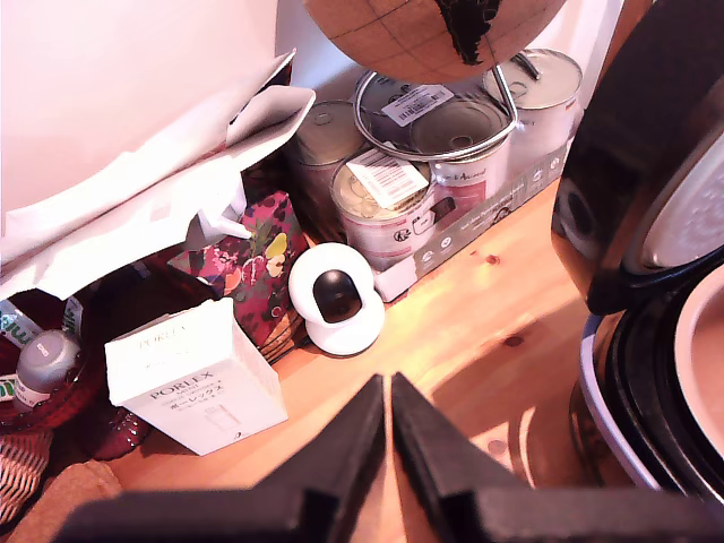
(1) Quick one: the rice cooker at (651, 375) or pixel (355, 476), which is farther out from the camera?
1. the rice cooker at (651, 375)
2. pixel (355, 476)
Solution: 1.
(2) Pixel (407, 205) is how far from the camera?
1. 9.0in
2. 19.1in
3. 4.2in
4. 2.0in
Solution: 2.
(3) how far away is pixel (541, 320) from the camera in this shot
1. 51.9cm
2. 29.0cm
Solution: 1.
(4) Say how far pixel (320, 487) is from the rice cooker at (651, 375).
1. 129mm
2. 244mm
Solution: 2.
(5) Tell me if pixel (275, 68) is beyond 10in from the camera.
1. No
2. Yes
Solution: 2.
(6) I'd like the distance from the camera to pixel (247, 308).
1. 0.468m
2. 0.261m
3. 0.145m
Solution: 1.
